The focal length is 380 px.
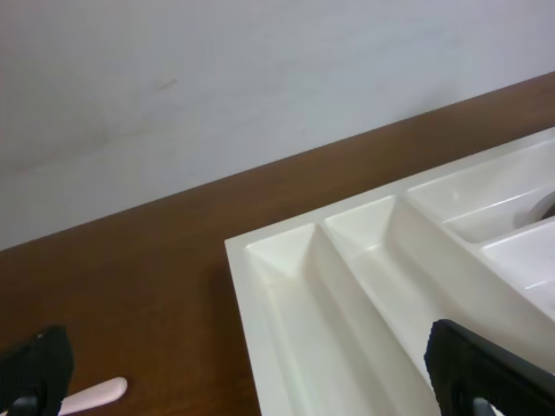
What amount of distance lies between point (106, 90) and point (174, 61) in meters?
0.105

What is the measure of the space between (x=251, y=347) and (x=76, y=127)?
452mm

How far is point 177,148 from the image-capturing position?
0.578 m

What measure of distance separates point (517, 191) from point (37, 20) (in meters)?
0.608

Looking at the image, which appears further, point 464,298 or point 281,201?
point 281,201

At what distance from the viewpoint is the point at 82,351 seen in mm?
350

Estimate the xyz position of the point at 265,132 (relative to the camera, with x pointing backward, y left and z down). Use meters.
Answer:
(-0.596, 0.020, -0.120)

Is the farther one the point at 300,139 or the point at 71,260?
the point at 300,139

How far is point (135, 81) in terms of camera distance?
0.525 metres

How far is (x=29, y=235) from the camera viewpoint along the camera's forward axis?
23.13 inches

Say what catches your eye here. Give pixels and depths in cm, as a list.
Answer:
- pink knife [95,392]: 29.6 cm

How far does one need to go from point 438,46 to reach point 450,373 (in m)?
0.617

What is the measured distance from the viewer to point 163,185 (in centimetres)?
59.9

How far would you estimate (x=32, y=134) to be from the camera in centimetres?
52.6

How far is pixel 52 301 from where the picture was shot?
1.423ft

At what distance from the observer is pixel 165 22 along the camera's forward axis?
1.645 feet

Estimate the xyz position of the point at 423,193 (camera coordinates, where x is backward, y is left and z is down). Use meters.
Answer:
(-0.371, -0.140, -0.014)

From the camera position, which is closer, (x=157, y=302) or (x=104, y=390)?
(x=104, y=390)
